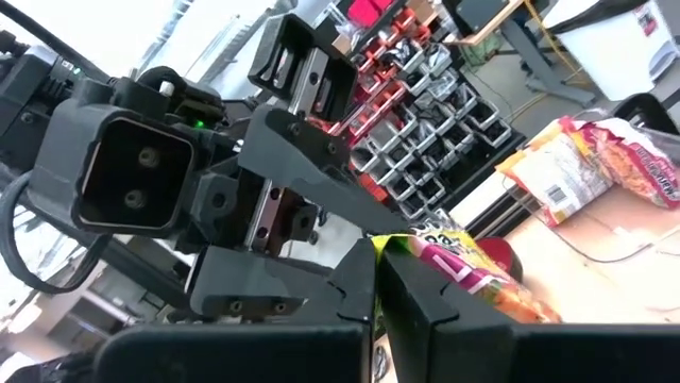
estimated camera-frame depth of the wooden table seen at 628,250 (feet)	1.4
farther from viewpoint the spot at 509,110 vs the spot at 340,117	spot at 509,110
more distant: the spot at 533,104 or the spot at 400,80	spot at 533,104
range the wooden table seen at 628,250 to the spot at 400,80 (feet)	5.8
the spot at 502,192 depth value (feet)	2.2
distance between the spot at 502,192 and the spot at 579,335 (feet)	2.3
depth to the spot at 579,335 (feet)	0.1
